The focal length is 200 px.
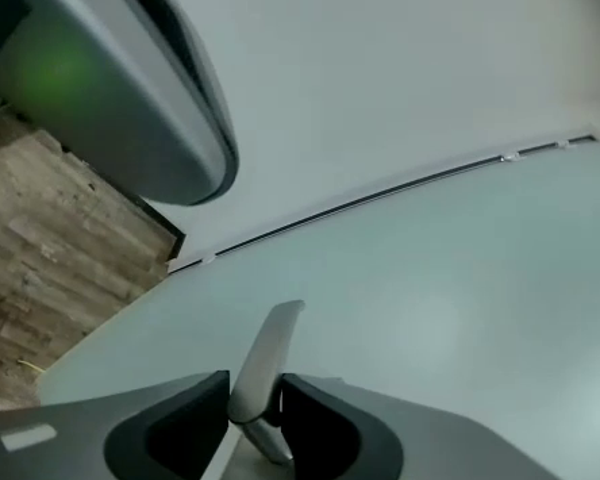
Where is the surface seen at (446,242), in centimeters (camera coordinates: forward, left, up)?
(48.7, -37.4, 0.6)

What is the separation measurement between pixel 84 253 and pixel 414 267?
1.191m

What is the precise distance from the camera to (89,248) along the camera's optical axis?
0.611 meters

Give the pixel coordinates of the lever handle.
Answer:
[268, 342]

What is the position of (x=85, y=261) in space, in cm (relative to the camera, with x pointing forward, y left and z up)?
(57.6, 89.5, -4.9)

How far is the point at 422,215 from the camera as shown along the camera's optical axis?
57.4 cm

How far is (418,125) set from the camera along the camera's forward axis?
0.595 meters

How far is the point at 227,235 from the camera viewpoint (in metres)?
0.894

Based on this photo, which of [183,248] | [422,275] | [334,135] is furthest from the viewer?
[183,248]

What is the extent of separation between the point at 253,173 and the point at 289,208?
204 mm

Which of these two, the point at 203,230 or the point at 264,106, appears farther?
the point at 203,230

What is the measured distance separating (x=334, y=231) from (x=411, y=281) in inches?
11.31

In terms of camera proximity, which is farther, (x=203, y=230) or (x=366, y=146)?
(x=203, y=230)

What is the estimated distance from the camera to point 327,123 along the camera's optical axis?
63.8 cm

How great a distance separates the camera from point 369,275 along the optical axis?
52.8cm

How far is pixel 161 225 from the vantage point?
103.1 cm

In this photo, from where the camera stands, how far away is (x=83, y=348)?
0.441 m

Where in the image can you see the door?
[472,285]

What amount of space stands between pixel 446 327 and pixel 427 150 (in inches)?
21.75
